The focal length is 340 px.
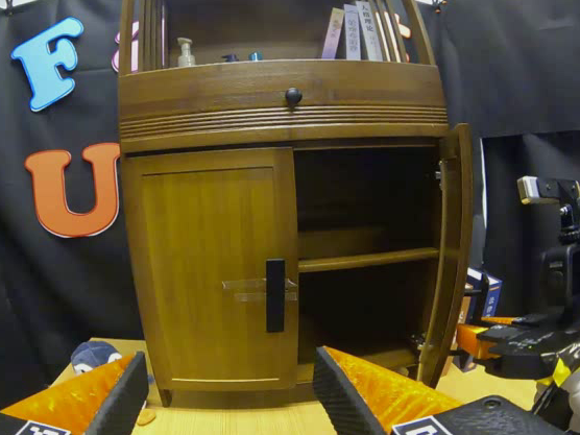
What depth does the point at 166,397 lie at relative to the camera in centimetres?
54.7

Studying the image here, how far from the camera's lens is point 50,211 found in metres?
0.756

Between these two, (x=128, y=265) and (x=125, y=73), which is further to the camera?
(x=128, y=265)

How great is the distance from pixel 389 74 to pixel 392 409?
511 mm

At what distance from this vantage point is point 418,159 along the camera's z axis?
23.94 inches

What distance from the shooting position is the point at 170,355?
1.702ft

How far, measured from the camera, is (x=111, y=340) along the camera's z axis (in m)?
0.834

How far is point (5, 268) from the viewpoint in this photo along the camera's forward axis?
0.711 meters

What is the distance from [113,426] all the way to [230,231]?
413 millimetres

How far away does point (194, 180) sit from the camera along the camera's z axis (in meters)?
0.470

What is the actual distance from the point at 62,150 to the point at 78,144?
55 mm

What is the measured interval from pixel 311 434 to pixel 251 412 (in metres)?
0.134

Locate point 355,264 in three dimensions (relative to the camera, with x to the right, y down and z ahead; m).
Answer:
(0.107, 0.086, 0.532)

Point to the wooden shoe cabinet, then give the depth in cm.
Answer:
(284, 99), 46.2 cm

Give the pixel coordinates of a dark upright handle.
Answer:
(275, 295)

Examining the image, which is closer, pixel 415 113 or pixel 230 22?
pixel 415 113

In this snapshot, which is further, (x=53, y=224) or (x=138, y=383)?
(x=53, y=224)

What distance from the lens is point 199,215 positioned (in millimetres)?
480

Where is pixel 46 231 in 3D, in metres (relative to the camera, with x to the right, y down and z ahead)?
(-0.679, 0.048, 0.758)
